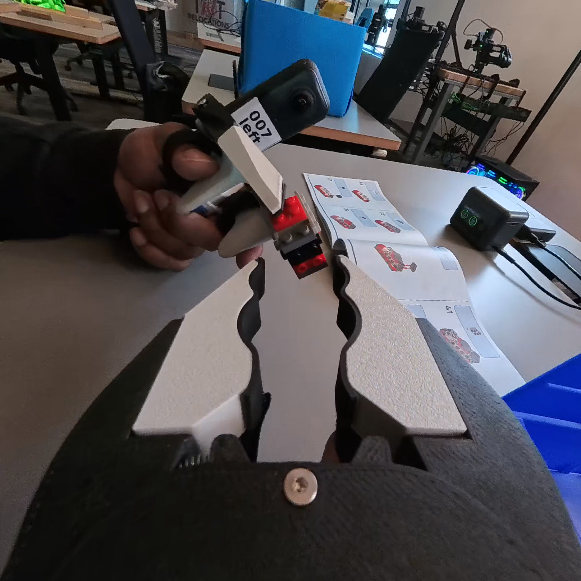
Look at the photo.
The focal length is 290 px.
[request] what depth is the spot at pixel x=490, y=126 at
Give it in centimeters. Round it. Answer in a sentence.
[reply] Measured from the camera, the spot at pixel x=490, y=126 is 238 cm away.
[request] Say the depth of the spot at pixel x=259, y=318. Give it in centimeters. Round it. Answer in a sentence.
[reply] The distance between the lens and the spot at pixel x=259, y=318 is 11 cm.
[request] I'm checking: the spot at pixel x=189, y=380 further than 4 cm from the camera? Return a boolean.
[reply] True
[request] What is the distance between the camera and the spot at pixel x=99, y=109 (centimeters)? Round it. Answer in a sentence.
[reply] The spot at pixel x=99, y=109 has a depth from the camera of 275 cm.
